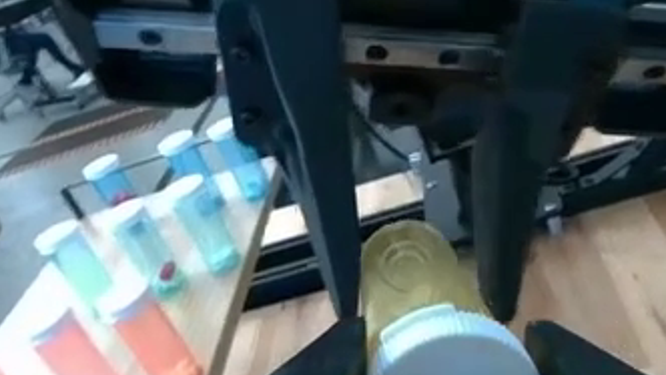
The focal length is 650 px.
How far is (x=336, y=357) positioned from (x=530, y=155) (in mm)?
90

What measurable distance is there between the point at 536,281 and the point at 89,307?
13.40 inches

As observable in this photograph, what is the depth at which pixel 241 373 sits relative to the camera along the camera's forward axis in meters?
0.567

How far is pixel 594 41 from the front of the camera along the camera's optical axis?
0.510 feet

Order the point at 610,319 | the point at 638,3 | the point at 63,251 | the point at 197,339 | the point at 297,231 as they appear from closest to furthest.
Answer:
the point at 638,3 < the point at 197,339 < the point at 63,251 < the point at 610,319 < the point at 297,231

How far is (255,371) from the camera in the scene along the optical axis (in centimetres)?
56.3

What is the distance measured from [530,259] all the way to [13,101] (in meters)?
5.995

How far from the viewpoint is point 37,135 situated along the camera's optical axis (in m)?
5.198

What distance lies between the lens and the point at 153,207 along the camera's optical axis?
451mm

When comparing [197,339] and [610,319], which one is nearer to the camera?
[197,339]

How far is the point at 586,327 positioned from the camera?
1.502 feet

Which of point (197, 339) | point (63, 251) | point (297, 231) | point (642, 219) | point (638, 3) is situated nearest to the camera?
point (638, 3)

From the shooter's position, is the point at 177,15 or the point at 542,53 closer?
the point at 542,53

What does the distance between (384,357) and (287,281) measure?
562 millimetres

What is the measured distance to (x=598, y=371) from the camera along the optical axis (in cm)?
8.0

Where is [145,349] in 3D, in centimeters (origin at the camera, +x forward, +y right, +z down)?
(32.1, -9.1, 8.0)

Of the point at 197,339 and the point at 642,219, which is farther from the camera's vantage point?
the point at 642,219

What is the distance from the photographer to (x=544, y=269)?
534 mm

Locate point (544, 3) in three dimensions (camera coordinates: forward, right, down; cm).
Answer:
(15.4, 5.1, -4.4)

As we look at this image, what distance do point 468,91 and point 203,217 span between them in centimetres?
25.6

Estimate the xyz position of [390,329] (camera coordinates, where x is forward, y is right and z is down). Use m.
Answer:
(0.092, 0.008, 0.021)

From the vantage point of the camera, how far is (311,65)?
0.162 m
